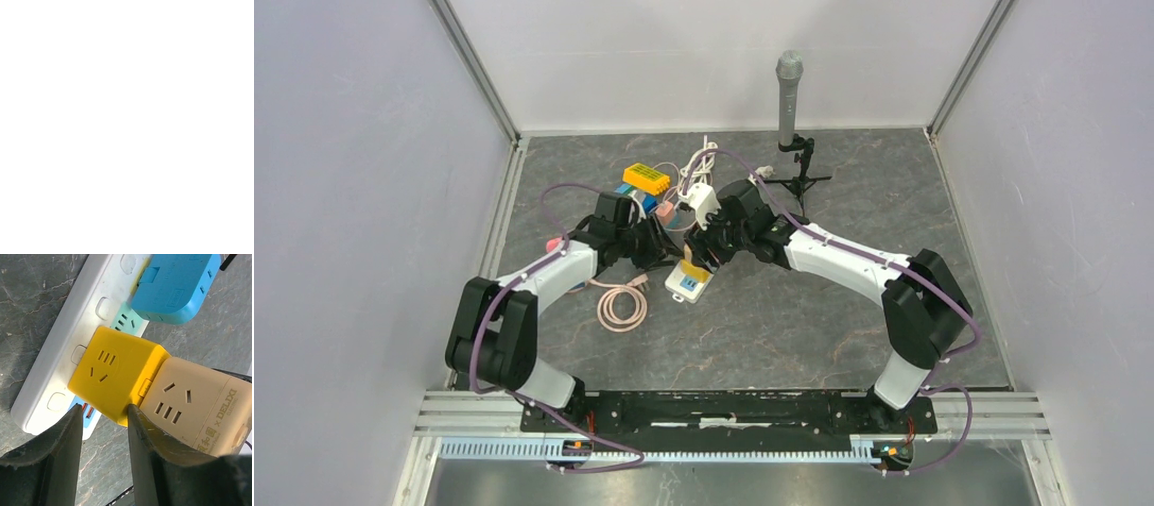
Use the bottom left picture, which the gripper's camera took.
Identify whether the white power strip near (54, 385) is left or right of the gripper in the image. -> left
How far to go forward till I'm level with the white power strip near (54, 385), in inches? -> 1.1
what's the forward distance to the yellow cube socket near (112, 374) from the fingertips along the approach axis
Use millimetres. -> 24
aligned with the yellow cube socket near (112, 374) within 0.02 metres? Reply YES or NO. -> YES
